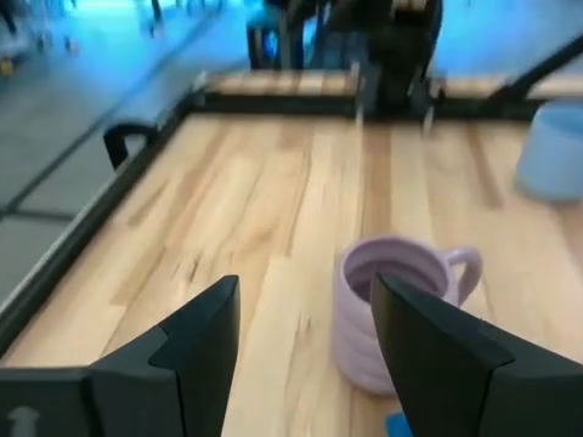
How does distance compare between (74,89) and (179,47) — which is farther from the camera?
(179,47)

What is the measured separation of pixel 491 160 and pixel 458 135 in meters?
0.075

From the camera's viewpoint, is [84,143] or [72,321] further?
[84,143]

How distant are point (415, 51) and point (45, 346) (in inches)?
23.21

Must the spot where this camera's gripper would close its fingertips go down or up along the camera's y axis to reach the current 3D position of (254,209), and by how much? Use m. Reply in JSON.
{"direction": "up", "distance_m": 0.032}

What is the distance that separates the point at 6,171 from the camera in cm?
206.9

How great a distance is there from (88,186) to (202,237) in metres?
1.744

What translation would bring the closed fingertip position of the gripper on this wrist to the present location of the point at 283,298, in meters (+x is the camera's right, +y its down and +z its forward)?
(-0.012, 0.061, 0.291)

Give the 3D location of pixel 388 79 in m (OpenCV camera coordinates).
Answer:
(0.148, -0.215, 0.619)

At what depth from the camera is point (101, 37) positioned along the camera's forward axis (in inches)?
147.24

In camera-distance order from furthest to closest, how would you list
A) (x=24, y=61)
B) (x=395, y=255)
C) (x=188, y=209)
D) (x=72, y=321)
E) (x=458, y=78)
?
(x=24, y=61)
(x=458, y=78)
(x=188, y=209)
(x=72, y=321)
(x=395, y=255)

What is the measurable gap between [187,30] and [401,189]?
3830mm

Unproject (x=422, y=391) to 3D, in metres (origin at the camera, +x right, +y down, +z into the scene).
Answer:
(0.026, 0.034, 0.079)

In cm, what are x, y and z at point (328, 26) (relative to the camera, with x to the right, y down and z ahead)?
(3.2, -17.0, 34.9)

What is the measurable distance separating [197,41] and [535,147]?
3.541 meters

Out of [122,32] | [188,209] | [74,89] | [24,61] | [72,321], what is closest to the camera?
[72,321]

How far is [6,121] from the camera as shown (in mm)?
2507

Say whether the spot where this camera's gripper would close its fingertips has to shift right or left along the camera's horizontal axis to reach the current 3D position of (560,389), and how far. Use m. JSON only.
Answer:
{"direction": "right", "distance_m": 0.028}

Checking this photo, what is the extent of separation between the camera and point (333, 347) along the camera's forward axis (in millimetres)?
340

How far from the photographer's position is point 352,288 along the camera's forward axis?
309 mm

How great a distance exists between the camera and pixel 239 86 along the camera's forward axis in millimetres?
762

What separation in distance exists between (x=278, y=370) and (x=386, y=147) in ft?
1.269

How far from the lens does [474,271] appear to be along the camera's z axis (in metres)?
0.315

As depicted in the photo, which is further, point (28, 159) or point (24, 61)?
point (24, 61)

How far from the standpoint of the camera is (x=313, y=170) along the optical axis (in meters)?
0.566

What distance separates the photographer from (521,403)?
5.3 cm

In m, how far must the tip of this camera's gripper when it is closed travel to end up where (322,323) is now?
0.280
